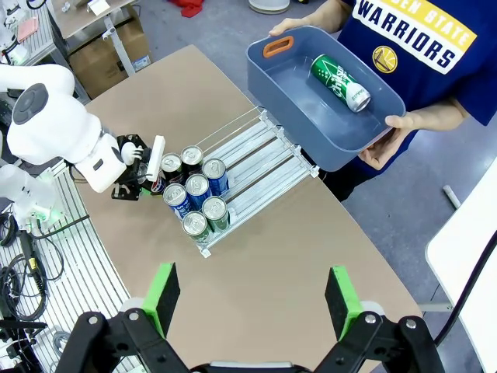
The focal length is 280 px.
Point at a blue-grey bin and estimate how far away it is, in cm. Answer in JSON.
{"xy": [344, 127], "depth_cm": 56.6}
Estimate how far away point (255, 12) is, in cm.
223.1
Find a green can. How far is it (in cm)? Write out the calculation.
Position in the image: (214, 209)
Edge pixels: (207, 219), (226, 208)
Size in pixels = sqrt((226 - 207)^2 + (219 - 208)^2) = 22 px
Real size ≈ 4.5 cm
Depth = focal length * real size / size in pixels = 280 * 4.5 / 22 = 57.3 cm
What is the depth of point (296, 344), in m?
0.608
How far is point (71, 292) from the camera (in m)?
0.761
